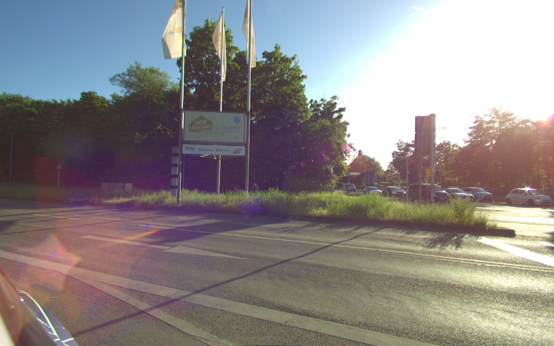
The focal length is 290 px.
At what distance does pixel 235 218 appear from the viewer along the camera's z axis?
1055cm

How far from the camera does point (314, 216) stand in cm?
1011

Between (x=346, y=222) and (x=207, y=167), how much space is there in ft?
85.5

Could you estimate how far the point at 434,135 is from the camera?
24.2 metres

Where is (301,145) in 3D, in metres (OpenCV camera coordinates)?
(3.19, -2.91, 32.52)

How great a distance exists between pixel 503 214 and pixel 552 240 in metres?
9.59

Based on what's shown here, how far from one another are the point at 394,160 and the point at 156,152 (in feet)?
191

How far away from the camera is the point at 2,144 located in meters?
49.1

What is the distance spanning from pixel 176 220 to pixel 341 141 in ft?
88.2

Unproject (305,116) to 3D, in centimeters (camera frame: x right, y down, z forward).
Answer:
(358, -583, 3110)

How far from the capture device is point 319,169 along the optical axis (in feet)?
105

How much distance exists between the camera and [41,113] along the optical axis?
52485mm

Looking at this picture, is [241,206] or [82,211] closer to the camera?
[241,206]

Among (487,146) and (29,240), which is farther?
(487,146)

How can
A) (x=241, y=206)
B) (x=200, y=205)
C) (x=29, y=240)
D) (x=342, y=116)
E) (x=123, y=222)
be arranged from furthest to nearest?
(x=342, y=116)
(x=200, y=205)
(x=241, y=206)
(x=123, y=222)
(x=29, y=240)

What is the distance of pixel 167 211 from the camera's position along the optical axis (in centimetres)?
1286

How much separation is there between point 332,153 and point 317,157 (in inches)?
142

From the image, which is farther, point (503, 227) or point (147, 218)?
point (147, 218)

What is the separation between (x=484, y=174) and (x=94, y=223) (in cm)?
8514

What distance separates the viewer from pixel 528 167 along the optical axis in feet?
197

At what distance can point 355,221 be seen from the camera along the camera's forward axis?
950 cm

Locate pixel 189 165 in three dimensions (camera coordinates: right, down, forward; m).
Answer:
(-9.53, -0.73, 32.89)

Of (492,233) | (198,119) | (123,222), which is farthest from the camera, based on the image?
(198,119)
